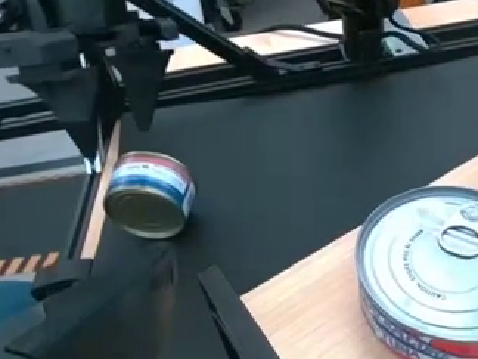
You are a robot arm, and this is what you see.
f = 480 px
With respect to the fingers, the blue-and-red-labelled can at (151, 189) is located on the left.
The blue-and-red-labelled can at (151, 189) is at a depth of 17.1 inches.
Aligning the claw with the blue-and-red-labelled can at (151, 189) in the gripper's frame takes 5.5 inches left and 4.0 inches down.
